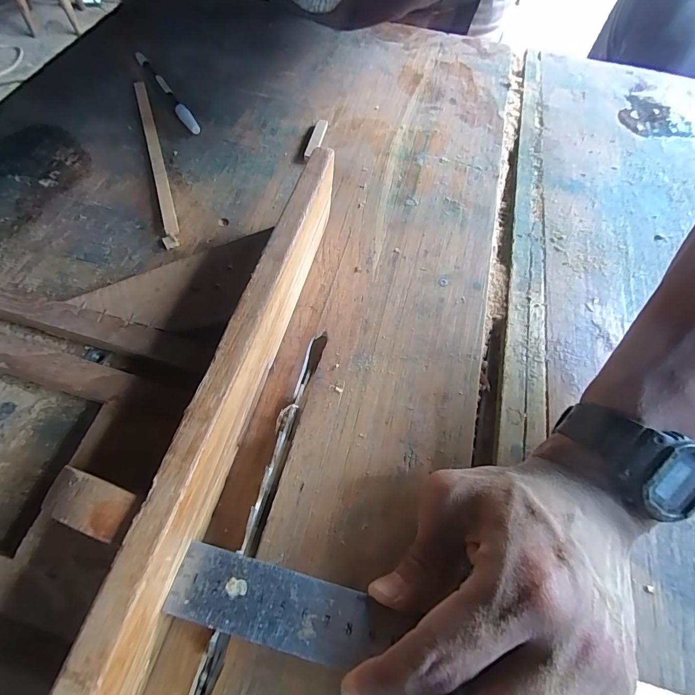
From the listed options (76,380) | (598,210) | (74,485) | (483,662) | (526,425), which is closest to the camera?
(483,662)

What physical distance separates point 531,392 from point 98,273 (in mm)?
309

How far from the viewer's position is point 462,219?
1.055ft

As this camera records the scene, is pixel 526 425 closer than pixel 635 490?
No

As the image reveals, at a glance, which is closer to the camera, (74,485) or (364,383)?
(74,485)

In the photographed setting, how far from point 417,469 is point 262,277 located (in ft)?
0.462

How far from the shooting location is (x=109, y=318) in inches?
8.99

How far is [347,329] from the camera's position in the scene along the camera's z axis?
262mm

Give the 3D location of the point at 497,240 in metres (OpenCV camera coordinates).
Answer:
(0.125, -0.091, 0.325)

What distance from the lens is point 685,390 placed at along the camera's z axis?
0.587 ft

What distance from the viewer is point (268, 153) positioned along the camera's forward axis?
0.335 metres

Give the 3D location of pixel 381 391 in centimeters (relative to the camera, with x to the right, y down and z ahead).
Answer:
(2.1, 2.7, 24.4)

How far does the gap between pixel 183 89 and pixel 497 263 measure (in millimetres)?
340

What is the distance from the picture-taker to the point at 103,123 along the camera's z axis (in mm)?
330

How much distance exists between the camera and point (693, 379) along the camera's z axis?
17.8 centimetres

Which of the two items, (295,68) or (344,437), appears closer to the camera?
(344,437)

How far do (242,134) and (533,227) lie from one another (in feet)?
0.895

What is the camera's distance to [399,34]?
0.450 meters

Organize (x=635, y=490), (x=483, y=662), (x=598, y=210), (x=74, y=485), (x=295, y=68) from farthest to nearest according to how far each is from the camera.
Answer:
(x=295, y=68), (x=598, y=210), (x=635, y=490), (x=74, y=485), (x=483, y=662)

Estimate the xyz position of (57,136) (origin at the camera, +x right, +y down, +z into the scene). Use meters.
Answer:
(-0.260, -0.189, 0.317)

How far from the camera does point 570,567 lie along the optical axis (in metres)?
0.145

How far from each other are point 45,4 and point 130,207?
2203 millimetres

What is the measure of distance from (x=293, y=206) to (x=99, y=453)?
0.173 meters
